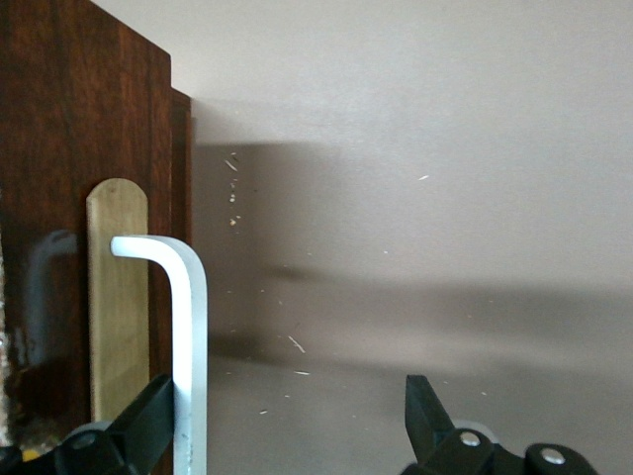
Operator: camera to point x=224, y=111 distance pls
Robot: 28.9 cm.
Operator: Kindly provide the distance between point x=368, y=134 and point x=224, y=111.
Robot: 11.1 cm.
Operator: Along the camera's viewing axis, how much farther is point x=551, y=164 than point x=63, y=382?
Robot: 9.1 cm.
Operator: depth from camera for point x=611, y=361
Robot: 23.9 cm.
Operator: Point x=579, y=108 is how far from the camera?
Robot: 23.2 cm.
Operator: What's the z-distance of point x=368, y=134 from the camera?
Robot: 26.4 cm.
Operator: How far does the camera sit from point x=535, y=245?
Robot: 24.4 cm.
